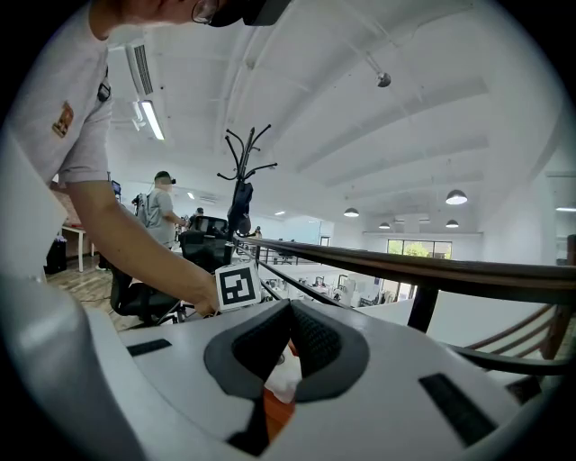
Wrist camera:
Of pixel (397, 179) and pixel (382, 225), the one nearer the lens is pixel (397, 179).
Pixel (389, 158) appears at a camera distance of 3.55m.
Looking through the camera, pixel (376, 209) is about 6.84m away.
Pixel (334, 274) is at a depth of 6.59m.
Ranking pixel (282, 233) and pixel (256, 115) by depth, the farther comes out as pixel (282, 233).
